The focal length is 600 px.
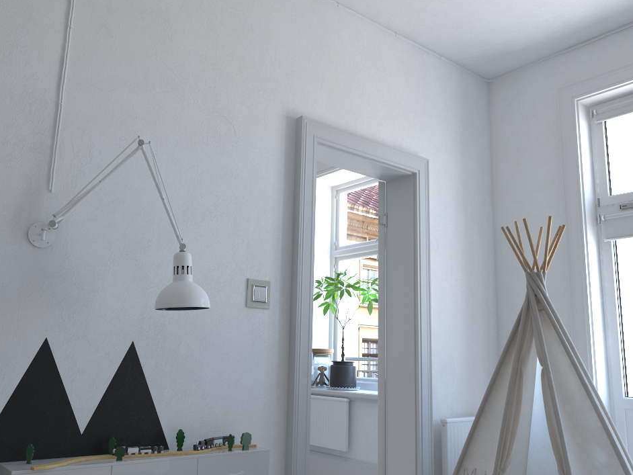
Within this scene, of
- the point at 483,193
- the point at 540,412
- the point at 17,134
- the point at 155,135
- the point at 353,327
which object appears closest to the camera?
the point at 17,134

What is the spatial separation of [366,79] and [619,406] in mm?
2288

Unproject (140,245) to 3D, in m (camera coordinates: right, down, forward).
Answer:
(-0.70, 0.03, 2.36)

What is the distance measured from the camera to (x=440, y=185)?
12.0 ft

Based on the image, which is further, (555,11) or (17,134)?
(555,11)

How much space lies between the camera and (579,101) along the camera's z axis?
363 cm

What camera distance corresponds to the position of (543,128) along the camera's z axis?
12.4 feet

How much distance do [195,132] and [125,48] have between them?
0.44 metres

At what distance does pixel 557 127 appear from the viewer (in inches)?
146

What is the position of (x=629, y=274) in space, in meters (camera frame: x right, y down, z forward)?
(1.76, 0.21, 3.39)

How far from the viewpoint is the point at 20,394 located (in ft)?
6.61

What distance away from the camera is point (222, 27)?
278 centimetres

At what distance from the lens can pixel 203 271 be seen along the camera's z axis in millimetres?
2530

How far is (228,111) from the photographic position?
273 cm

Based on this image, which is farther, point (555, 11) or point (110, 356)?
point (555, 11)

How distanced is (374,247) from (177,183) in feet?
9.73

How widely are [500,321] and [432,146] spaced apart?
1199 millimetres

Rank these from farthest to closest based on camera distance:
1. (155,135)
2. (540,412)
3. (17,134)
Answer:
(540,412) > (155,135) > (17,134)

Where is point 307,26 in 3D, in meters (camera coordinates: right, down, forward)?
(-0.05, -1.11, 3.13)

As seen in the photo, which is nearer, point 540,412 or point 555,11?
point 540,412

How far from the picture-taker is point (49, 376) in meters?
2.08

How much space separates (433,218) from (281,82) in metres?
1.25

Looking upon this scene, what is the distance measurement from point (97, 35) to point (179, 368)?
4.52 feet
